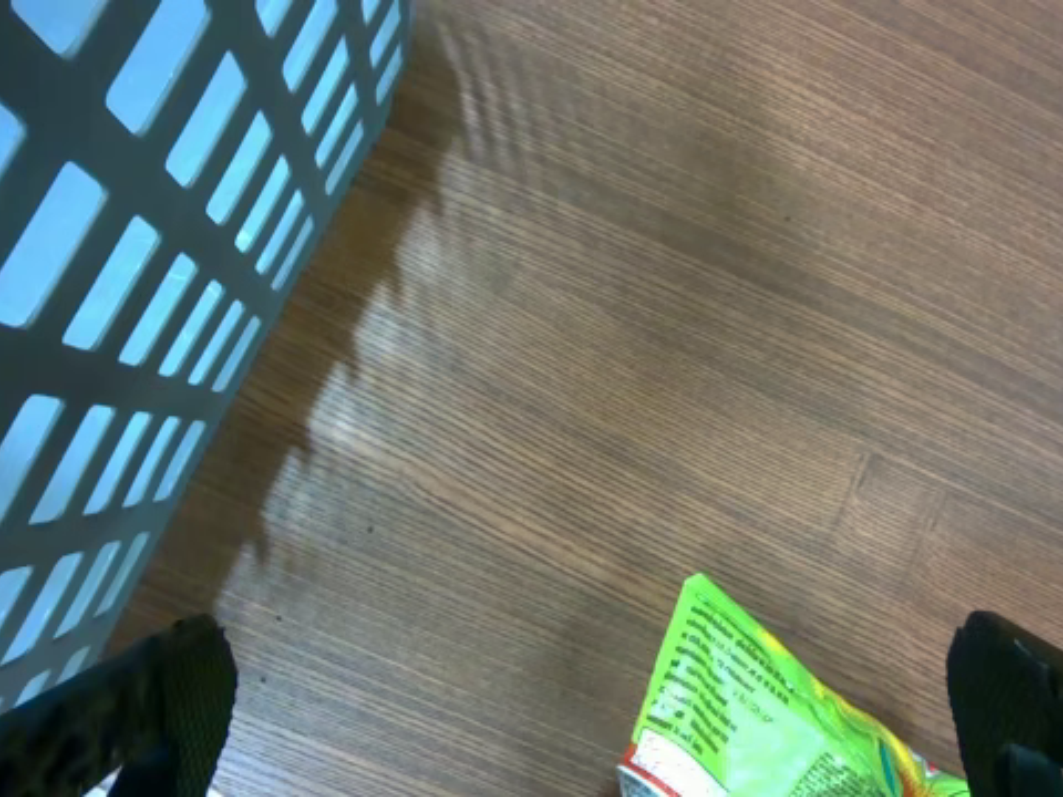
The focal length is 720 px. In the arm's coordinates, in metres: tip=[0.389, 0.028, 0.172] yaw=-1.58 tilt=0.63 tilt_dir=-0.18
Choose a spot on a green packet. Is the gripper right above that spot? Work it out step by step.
Green packet: pixel (742, 731)
Going straight down, the gripper lands at: (535, 564)
Error right in the picture ≈ 0.073 m
Error up in the picture ≈ -0.056 m
Picture right, in the arm's axes = (cos(yaw), sin(yaw)) = (cos(-1.58), sin(-1.58)) = (-0.009, -1.000)
Picture up, in the arm's axes = (-sin(yaw), cos(yaw)) = (1.000, -0.009)
Move = error right · picture right + error up · picture up = 0.073 · (-0.009, -1.000) + (-0.056) · (1.000, -0.009) = (-0.057, -0.072) m
Target = tip + move = (0.389, 0.028) + (-0.057, -0.072) = (0.332, -0.044) m
Length of the move = √((-0.057)² + (-0.072)²) = 0.092 m
Lined up (within 0.02 m)? 0.092 ≥ 0.02, so no
